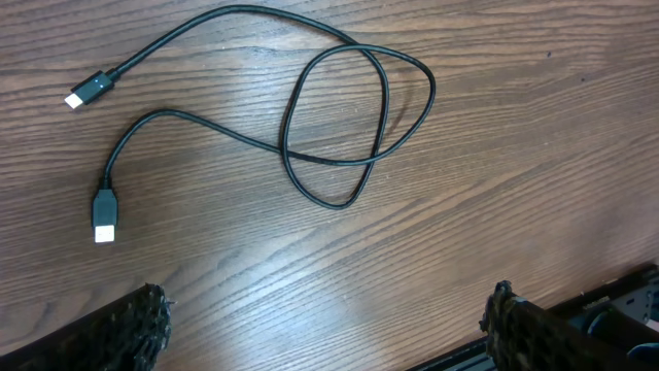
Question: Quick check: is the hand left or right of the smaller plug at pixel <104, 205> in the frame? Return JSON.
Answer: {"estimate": "right"}

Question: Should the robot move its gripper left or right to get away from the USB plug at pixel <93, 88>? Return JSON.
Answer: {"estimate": "right"}

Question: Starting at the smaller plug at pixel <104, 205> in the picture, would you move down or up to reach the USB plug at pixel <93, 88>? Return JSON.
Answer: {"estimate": "up"}

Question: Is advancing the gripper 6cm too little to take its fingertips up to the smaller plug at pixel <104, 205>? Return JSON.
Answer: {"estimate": true}

